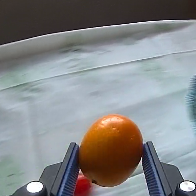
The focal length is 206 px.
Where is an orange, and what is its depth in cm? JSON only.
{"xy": [110, 149], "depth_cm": 10.7}
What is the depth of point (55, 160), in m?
0.204
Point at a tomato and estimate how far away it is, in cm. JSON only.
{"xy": [81, 185], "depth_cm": 16.5}
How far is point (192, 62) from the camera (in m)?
0.345
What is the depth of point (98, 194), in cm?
17.8
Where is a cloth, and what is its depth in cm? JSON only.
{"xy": [13, 135], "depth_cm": 22.4}
